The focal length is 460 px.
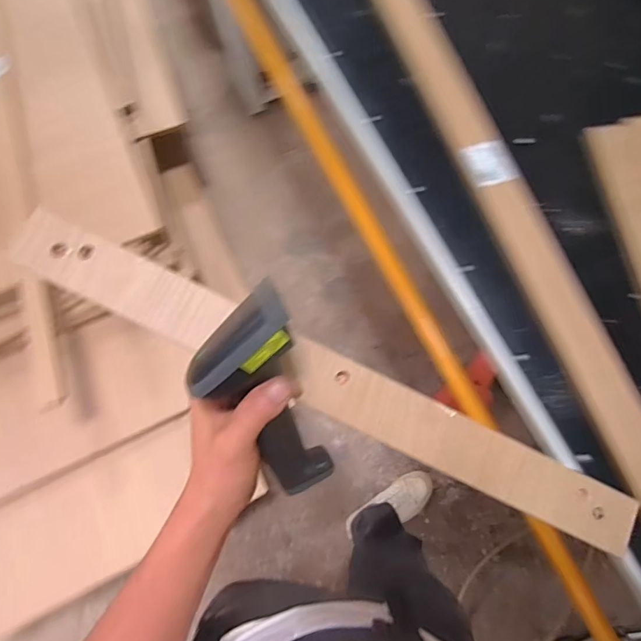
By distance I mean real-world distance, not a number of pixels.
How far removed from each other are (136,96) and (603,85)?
1.07m

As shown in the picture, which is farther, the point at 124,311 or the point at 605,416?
the point at 605,416

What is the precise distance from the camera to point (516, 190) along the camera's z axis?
55.2cm

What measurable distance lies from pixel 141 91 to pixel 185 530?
1.20m

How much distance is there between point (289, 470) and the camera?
0.36 m

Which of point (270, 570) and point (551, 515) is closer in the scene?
point (551, 515)

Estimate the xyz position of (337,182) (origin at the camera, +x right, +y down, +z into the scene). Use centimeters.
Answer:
(3.0, -24.4, 80.5)

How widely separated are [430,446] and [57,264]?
334 mm

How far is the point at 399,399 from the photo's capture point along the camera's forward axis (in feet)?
1.25

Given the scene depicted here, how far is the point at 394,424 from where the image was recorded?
1.244ft

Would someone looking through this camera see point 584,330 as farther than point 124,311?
Yes

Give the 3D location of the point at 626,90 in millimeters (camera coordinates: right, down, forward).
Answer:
(413, -310, 605)

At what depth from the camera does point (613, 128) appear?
1.828ft

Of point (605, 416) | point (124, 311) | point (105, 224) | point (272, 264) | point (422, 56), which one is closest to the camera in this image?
point (124, 311)

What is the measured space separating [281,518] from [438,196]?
1057 millimetres

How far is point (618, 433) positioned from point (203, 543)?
428mm

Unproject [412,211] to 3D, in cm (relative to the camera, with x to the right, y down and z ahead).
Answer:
(11.9, -14.0, 58.6)

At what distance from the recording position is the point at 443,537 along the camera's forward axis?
126.9 cm

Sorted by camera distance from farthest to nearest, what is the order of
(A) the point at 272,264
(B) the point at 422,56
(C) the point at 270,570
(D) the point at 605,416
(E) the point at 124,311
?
1. (A) the point at 272,264
2. (C) the point at 270,570
3. (B) the point at 422,56
4. (D) the point at 605,416
5. (E) the point at 124,311

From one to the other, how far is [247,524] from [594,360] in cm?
108.6

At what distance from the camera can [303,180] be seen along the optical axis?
1.40 m

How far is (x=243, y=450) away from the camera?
322 millimetres

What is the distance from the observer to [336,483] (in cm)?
130.4
